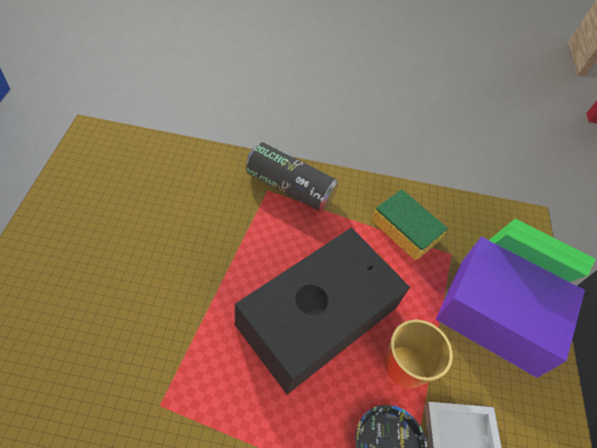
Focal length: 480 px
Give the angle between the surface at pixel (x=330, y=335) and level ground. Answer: 0 deg
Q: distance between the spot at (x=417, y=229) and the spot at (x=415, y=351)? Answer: 7 inches
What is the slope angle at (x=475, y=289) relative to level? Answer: 0 deg
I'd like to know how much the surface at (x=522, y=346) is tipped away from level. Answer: 90 deg
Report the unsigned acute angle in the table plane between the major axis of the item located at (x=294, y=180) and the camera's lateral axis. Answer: 30 deg
